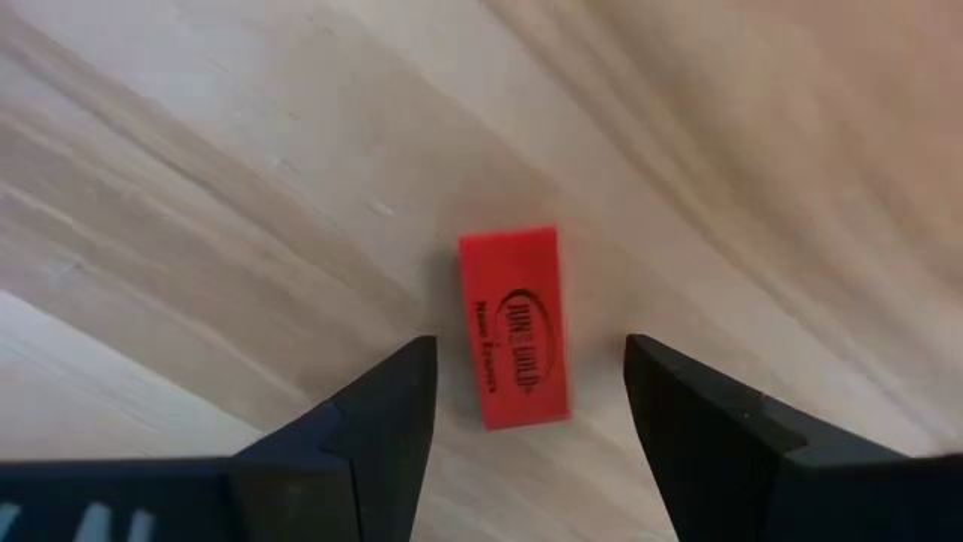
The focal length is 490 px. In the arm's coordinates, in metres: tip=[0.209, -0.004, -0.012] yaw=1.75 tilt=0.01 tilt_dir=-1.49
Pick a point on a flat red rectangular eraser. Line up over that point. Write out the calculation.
Flat red rectangular eraser: pixel (512, 327)
Spot straight below the gripper: (537, 356)
Offset right in the image: about -0.006 m
Offset up in the image: about 0.010 m
Image right, in the arm's axes = (cos(yaw), sin(yaw)) = (cos(1.75), sin(1.75)) = (-0.178, 0.984)
Image up, in the arm's axes = (-sin(yaw), cos(yaw)) = (-0.984, -0.178)
Move = offset right * image right + offset up * image up = -0.006 * (-0.178, 0.984) + 0.010 * (-0.984, -0.178) = (-0.009, -0.008) m
Goal = tip + move = (0.209, -0.004) + (-0.009, -0.008) = (0.200, -0.012) m
Length of the move = sqrt((-0.009)^2 + (-0.008)^2) = 0.012 m
Lined up to begin with (within 0.02 m)? 0.012 < 0.02, so yes
